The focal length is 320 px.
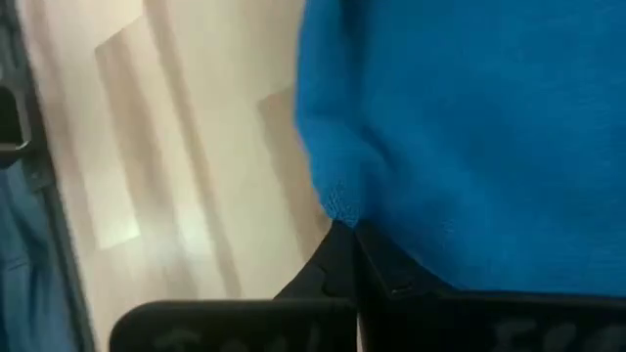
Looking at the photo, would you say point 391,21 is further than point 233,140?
No

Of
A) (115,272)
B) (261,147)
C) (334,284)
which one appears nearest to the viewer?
(334,284)

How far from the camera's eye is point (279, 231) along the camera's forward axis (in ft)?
0.462

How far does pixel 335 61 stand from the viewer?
11.4cm

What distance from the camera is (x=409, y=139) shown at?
11.2 centimetres

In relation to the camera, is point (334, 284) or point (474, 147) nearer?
point (334, 284)

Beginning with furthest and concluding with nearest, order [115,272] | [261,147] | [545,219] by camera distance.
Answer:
1. [115,272]
2. [261,147]
3. [545,219]

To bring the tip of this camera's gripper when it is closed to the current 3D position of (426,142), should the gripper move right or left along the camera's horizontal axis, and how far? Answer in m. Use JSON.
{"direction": "right", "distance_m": 0.029}

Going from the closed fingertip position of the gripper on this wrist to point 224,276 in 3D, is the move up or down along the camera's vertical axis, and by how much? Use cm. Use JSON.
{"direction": "down", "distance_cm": 2.9}

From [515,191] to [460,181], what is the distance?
0.017 m

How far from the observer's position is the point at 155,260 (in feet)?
0.553

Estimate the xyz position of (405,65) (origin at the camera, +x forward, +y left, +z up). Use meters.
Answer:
(0.113, -0.033, 0.040)

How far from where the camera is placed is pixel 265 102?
14.5 cm

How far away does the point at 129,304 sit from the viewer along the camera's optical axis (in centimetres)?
17.5

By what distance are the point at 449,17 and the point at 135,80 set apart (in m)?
0.162

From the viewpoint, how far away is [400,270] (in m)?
0.069

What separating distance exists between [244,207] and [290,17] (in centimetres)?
8.9

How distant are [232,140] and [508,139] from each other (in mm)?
113

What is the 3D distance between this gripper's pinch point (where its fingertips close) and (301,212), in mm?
32

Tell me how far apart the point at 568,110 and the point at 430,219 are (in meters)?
0.054

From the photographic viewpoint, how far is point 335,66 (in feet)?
0.374

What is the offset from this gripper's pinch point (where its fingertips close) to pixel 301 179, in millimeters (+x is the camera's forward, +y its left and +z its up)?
(28, 16, 18)

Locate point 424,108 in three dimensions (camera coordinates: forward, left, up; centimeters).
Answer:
(11.2, -3.9, 2.5)

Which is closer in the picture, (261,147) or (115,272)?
(261,147)

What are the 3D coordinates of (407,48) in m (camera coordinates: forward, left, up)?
(0.113, -0.033, 0.046)

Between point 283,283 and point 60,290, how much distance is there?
15.8 cm

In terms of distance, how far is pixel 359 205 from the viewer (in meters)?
0.107
